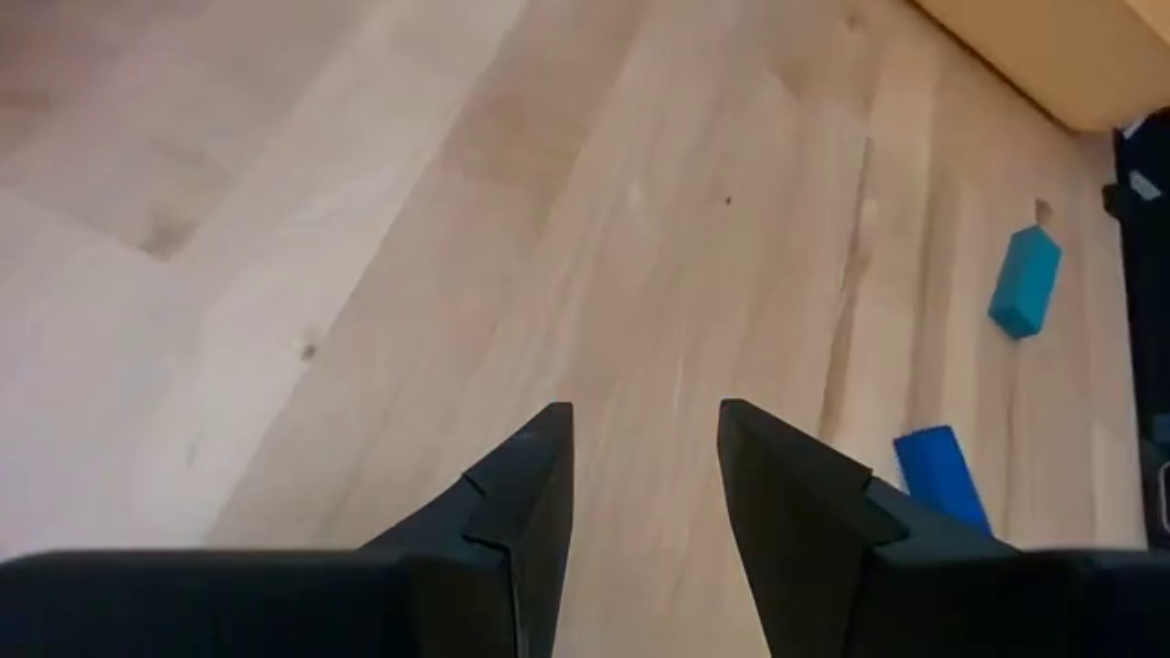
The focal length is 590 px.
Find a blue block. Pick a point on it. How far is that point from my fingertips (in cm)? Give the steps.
Where the fingertips would meet: pixel (644, 438), depth ≈ 11.0 cm
Blue block: pixel (1017, 311), depth ≈ 31.3 cm
Ahead = object depth − fingertip depth = 31.3 − 11.0 = 20.3 cm
Right of the fingertips ≈ 21.8 cm
Down from the fingertips ≈ -3.2 cm
Straight-line distance = √(ahead² + right² + down²) = √(20.3² + 21.8² + (-3.2)²) = 30.0 cm
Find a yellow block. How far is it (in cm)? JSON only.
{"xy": [1079, 52], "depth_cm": 37.1}
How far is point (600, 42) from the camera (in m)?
0.262
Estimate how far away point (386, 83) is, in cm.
21.2
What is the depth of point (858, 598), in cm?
6.0
